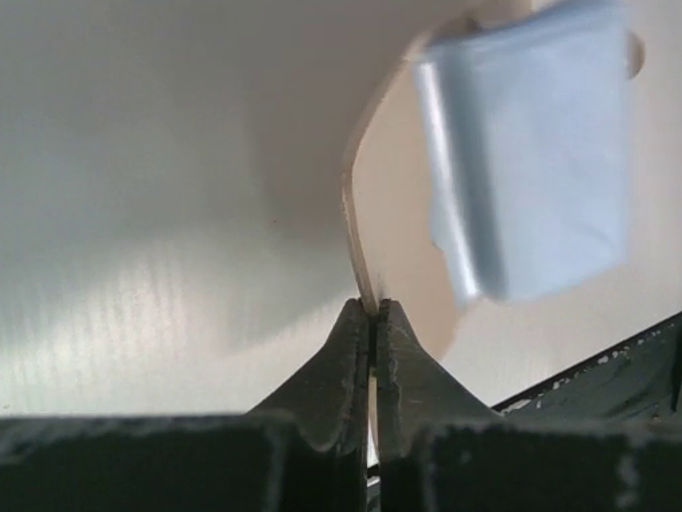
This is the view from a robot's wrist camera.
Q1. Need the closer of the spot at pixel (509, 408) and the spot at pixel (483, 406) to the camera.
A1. spot at pixel (483, 406)

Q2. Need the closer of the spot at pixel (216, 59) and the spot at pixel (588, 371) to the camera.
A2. spot at pixel (216, 59)

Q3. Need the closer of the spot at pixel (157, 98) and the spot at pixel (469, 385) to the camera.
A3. spot at pixel (157, 98)

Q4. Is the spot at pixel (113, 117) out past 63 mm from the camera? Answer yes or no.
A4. yes

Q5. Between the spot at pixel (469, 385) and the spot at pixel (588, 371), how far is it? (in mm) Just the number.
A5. 115

